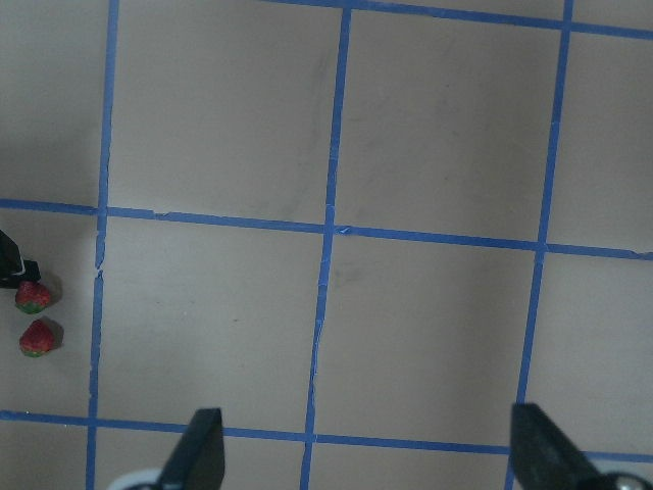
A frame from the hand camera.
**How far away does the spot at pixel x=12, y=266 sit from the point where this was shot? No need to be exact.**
458mm

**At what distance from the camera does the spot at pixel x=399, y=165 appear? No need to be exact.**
513mm

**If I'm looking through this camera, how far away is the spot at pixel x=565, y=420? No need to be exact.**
547mm

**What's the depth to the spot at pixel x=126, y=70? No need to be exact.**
495mm

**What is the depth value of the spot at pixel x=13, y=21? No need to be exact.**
488mm

